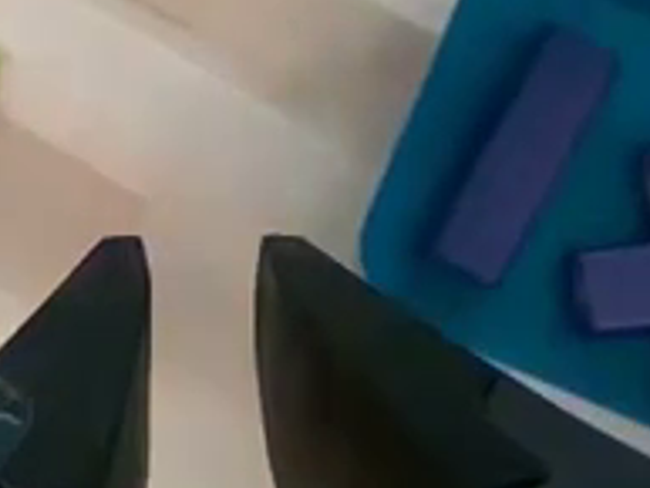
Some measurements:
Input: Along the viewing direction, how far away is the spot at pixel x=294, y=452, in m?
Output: 0.096
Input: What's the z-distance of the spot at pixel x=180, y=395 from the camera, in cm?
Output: 32.1
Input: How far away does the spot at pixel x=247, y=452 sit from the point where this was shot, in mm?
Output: 322
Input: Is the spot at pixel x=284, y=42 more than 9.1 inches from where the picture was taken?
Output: Yes.
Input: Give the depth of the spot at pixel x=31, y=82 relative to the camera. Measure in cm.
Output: 32.2
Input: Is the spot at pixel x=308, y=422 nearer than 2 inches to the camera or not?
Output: No.
